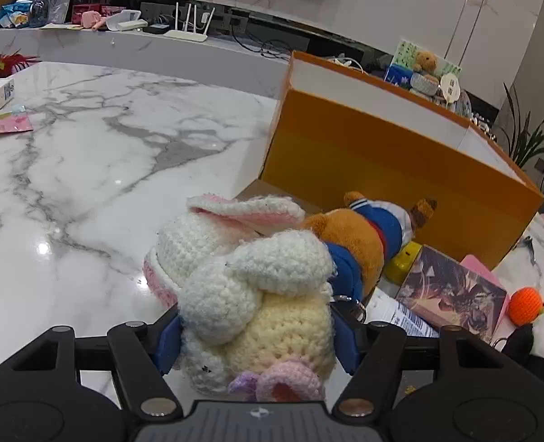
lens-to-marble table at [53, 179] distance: 28.2 centimetres
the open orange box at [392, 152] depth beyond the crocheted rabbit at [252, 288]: 14.2 centimetres
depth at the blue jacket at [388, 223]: 23.5 centimetres
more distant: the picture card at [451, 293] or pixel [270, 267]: the picture card at [451, 293]
